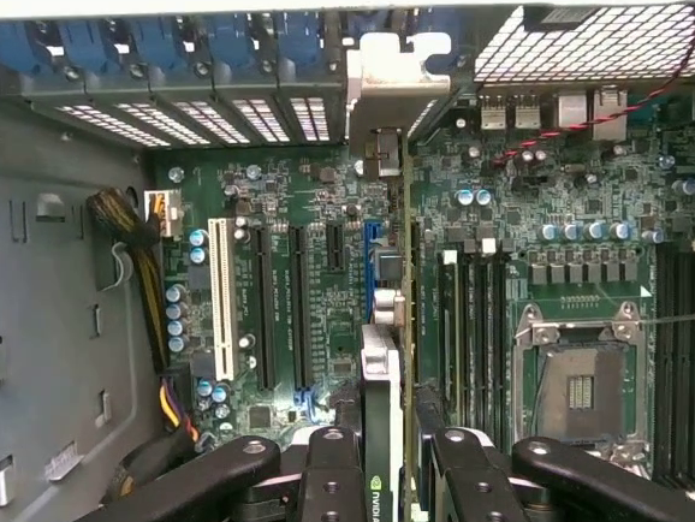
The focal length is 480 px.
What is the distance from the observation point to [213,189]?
10.19 inches

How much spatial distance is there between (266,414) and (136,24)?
8.00 inches

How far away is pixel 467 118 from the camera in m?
0.253

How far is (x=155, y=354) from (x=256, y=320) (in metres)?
0.057

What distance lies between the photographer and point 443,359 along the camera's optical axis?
0.264 metres

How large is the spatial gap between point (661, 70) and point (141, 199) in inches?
10.34

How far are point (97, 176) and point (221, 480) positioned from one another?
0.555 ft

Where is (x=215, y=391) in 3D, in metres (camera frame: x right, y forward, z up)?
(-0.072, 0.260, -0.071)

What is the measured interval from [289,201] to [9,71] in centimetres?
13.7

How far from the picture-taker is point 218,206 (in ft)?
0.851

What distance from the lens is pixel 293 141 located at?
9.61 inches

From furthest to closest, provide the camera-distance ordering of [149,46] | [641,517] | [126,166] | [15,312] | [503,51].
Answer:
1. [126,166]
2. [503,51]
3. [15,312]
4. [149,46]
5. [641,517]

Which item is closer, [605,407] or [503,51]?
[503,51]

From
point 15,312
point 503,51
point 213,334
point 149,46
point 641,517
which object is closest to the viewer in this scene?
point 641,517

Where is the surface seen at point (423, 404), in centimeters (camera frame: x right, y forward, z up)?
(2.2, 13.9, -4.2)

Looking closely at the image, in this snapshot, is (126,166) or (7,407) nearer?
(7,407)

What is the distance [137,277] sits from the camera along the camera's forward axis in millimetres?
246

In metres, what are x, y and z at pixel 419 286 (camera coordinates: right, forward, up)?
(0.040, 0.262, -0.014)

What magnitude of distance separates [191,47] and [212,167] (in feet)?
0.385

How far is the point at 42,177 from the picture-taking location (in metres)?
0.172

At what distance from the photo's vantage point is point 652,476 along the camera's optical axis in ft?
0.888

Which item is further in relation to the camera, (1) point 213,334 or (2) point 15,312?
(1) point 213,334

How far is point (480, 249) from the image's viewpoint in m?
0.249
